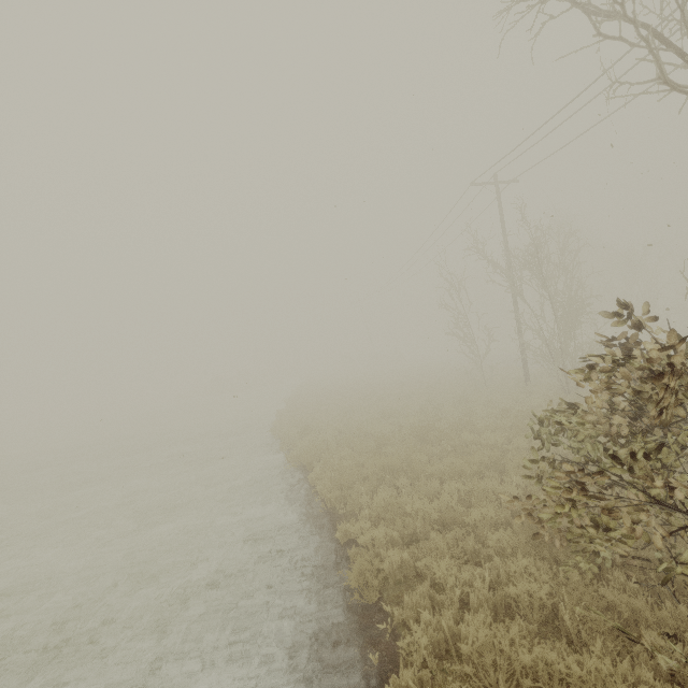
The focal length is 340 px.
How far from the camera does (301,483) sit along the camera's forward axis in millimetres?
10812

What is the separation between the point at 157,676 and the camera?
493 cm

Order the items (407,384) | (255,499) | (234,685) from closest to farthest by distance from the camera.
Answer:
(234,685), (255,499), (407,384)

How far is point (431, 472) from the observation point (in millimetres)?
8867

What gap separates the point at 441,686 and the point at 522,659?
1.02 metres

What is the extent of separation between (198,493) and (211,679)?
26.2ft

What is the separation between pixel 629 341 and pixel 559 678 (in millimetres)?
3886

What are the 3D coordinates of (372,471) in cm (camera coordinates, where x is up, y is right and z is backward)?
(-354, 79, -955)

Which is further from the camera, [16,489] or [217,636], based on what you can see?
[16,489]

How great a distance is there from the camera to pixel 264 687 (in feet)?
14.3

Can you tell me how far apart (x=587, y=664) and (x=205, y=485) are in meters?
12.2

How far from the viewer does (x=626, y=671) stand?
328cm

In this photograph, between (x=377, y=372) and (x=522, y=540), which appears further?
(x=377, y=372)

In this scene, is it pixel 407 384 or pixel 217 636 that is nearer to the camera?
pixel 217 636

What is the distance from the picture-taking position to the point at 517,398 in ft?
53.3

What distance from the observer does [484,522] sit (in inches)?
250

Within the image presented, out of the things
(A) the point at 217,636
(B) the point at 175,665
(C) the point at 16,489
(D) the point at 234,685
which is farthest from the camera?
(C) the point at 16,489

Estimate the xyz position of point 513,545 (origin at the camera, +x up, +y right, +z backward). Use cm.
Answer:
(-333, 280, -568)

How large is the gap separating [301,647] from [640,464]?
4.86 m
